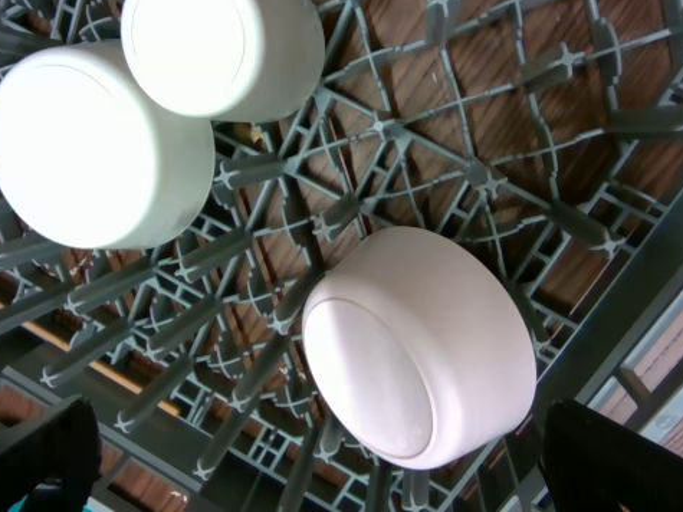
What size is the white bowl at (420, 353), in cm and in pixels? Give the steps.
Actual size ≈ 10.5 cm
Edges: (363, 243), (471, 451)
Size in the image = √((471 - 363)² + (451 - 243)²) = 234 px
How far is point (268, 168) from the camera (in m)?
0.27
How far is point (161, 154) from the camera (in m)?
0.22
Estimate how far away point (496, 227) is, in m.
0.27
